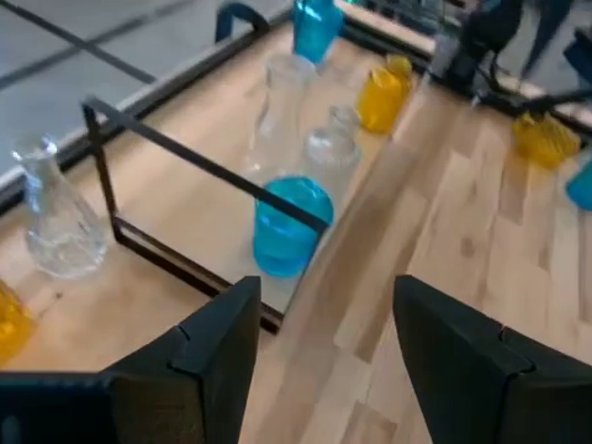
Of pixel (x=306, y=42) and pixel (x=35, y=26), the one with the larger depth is pixel (x=35, y=26).
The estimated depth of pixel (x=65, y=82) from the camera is 187 centimeters.
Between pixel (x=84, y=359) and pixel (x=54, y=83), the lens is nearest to pixel (x=84, y=359).
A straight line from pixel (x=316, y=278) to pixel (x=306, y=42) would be 47 centimeters long.
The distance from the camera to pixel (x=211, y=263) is 39 centimeters.
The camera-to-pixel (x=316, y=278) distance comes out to 45 centimeters.
